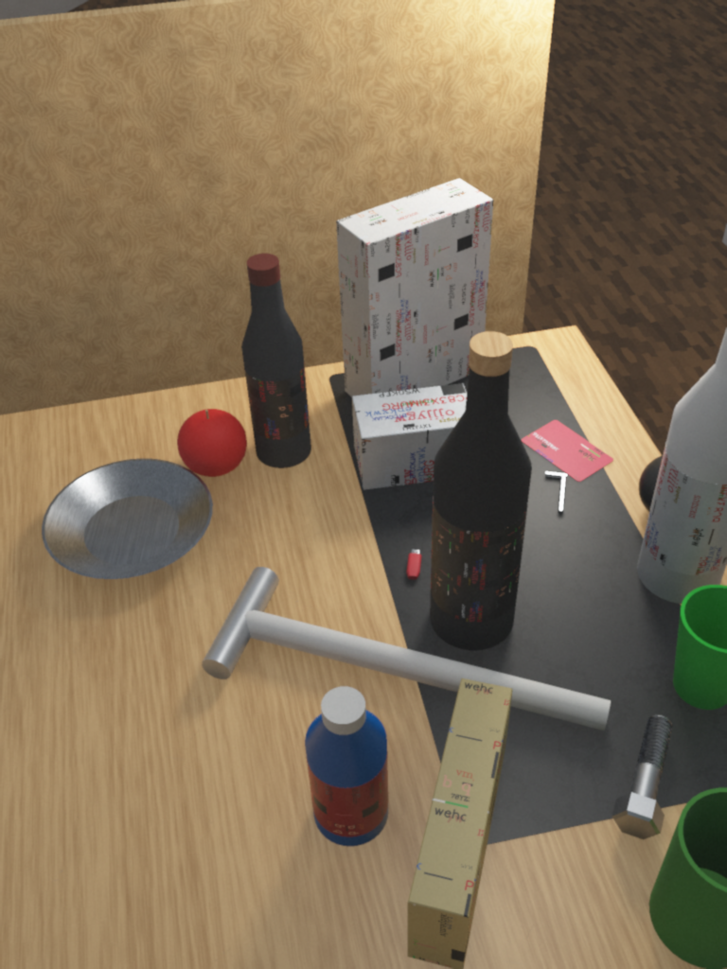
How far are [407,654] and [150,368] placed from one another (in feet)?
2.274

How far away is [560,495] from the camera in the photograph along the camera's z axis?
1.013 m

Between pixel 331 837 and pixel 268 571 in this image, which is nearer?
pixel 331 837

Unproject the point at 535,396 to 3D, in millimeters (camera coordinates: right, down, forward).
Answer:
(194, -100, 1138)

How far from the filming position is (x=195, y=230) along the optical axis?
4.122 feet

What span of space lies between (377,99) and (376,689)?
71.6 cm

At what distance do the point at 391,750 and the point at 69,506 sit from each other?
419 mm

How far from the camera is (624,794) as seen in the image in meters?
0.779

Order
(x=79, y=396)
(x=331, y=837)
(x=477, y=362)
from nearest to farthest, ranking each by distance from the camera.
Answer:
(x=477, y=362)
(x=331, y=837)
(x=79, y=396)

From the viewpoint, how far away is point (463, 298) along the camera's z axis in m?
1.087

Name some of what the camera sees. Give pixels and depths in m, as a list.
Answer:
- bottle (479, 508): 0.762 m
- plug (414, 564): 0.948 m

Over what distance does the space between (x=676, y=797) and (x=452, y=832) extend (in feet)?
0.697

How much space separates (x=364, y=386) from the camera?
1103 millimetres

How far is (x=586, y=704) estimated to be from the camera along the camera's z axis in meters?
0.810

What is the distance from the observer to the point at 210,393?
1.159 metres

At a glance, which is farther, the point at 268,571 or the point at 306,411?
the point at 306,411

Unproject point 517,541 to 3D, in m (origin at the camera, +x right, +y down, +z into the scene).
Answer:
(0.123, 0.046, 0.806)

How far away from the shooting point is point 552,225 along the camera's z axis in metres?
2.943
